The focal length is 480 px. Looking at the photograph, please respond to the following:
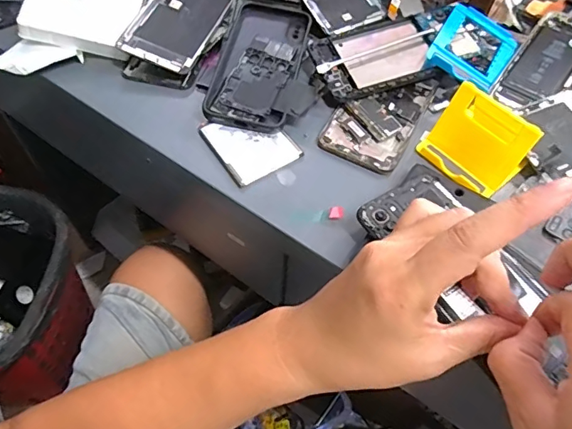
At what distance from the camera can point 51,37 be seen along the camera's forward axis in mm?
438

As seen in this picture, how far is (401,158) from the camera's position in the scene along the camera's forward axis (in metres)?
0.40

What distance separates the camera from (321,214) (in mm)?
371

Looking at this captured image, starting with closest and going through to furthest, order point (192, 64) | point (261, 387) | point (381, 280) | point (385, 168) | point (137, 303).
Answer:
point (381, 280), point (261, 387), point (385, 168), point (192, 64), point (137, 303)

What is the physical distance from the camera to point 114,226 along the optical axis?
3.688 ft

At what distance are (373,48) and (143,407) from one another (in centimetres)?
36.0

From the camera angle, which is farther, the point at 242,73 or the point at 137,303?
the point at 137,303

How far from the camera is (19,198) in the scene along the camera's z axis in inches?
32.29

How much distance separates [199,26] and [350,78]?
0.532 feet

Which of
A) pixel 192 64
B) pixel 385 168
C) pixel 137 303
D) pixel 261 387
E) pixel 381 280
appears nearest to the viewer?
pixel 381 280

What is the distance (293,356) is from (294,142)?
7.20 inches

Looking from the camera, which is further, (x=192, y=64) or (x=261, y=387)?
(x=192, y=64)

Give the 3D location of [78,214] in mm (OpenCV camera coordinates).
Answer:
(-468, 0, 1063)

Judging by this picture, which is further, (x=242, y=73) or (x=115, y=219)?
(x=115, y=219)

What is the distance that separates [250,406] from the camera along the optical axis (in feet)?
1.03

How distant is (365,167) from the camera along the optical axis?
0.40m

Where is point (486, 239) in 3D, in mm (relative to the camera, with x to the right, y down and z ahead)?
(95, 11, 229)

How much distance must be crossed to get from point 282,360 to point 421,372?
0.08 m

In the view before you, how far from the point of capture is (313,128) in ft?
1.35

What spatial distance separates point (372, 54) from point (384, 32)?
31 mm

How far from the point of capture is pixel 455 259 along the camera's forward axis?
9.22 inches

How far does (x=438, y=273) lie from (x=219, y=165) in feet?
0.70

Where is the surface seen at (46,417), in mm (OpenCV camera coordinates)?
(-174, 146, 350)
